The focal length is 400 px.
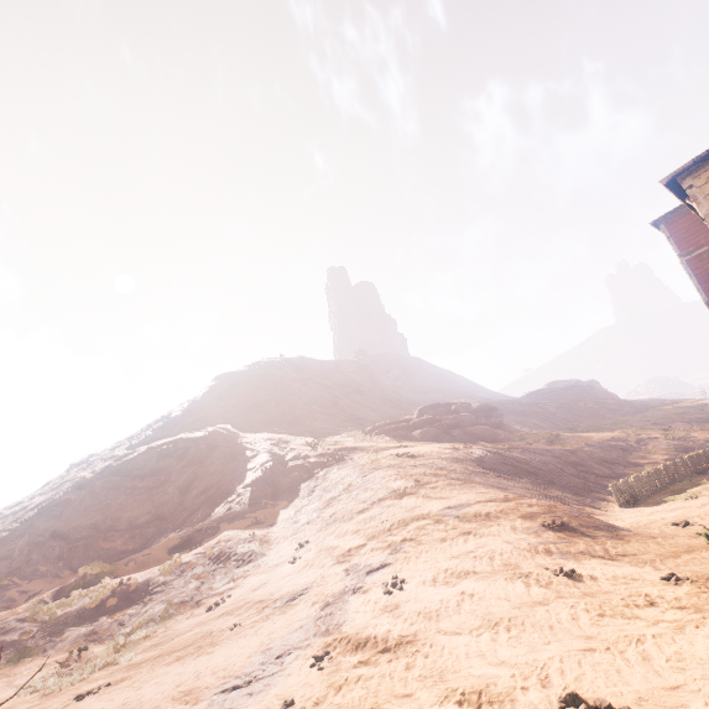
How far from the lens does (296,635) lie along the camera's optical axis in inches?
320

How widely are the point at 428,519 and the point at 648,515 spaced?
7.89 metres

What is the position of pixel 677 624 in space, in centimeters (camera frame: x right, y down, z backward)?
(471, 396, -560)

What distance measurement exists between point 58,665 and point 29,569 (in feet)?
36.8

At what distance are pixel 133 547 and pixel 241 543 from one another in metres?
10.3

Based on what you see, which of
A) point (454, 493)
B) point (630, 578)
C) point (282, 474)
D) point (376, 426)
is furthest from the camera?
point (376, 426)

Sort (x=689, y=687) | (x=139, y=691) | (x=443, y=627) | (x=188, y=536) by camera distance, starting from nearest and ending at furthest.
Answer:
(x=689, y=687), (x=443, y=627), (x=139, y=691), (x=188, y=536)

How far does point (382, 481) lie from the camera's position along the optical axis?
58.0 feet

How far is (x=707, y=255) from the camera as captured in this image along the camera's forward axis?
16.2 metres

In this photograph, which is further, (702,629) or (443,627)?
(443,627)

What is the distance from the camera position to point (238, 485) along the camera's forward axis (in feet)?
74.6

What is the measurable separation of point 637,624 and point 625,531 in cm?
572

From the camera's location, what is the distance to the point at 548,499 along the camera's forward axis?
1560 cm

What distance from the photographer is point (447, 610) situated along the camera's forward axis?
7283 millimetres

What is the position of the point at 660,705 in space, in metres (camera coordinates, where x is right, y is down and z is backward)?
(3.22, 3.72, -4.01)

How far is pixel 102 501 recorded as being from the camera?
2468 centimetres

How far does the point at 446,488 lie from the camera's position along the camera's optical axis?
50.1ft

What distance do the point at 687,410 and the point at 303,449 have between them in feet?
159

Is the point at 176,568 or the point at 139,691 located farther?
the point at 176,568

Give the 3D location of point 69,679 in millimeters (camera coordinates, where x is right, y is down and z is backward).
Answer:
(-7427, 8546, -10086)

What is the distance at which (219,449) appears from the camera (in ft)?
88.8

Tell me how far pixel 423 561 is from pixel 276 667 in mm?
4291

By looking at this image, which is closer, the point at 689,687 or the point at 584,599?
the point at 689,687
